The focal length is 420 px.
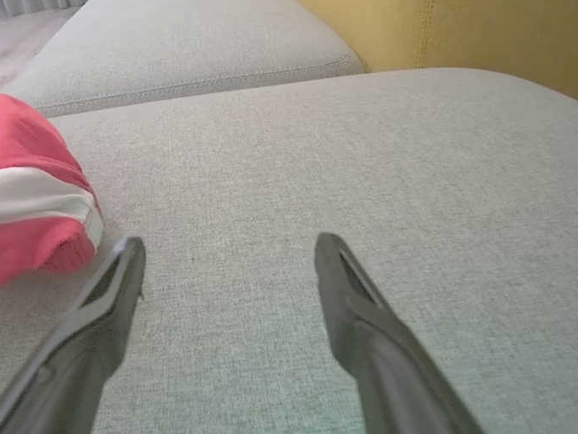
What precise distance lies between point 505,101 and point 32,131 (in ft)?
1.182

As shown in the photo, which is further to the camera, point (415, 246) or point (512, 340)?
point (415, 246)

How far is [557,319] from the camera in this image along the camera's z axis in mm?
190

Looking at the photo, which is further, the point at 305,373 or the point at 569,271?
the point at 569,271

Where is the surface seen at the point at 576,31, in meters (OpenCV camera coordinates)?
(0.363, -0.236, 0.578)

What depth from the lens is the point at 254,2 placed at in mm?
818

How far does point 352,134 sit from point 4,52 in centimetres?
257.4

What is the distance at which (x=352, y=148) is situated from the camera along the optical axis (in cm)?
29.8

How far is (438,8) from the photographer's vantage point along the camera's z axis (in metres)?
0.536

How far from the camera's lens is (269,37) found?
63.2 centimetres

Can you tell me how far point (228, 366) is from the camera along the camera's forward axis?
166mm

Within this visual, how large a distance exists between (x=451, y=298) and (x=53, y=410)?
173 mm

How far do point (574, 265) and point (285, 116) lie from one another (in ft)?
0.710

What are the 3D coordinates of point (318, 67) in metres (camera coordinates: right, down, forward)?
(0.040, -0.210, 0.599)

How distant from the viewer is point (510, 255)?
218mm

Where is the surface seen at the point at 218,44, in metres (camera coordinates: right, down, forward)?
(-0.105, -0.255, 0.611)

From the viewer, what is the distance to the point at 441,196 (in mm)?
255

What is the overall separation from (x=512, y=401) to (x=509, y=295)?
5.2cm

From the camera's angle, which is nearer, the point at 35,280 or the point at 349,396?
the point at 349,396

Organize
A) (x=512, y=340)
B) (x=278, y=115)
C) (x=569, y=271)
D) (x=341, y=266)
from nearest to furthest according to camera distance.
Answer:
1. (x=341, y=266)
2. (x=512, y=340)
3. (x=569, y=271)
4. (x=278, y=115)

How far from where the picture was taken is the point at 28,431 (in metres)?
0.055

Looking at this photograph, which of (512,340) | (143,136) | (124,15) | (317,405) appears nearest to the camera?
(317,405)

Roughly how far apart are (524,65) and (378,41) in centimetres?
18.8
